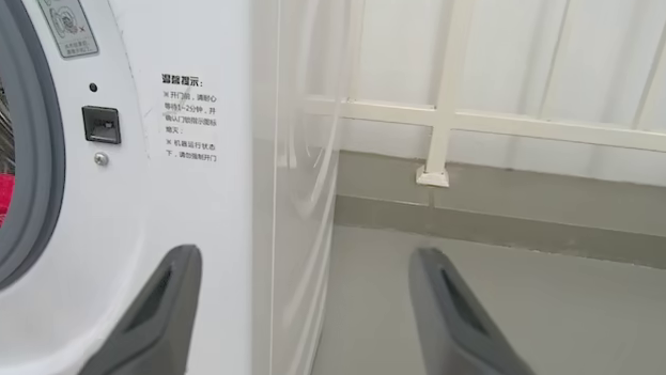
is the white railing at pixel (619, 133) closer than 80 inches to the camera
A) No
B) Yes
B)

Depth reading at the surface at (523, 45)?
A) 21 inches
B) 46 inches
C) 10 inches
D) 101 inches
B)

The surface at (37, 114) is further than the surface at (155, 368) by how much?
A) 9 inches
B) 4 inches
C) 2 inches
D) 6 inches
A)

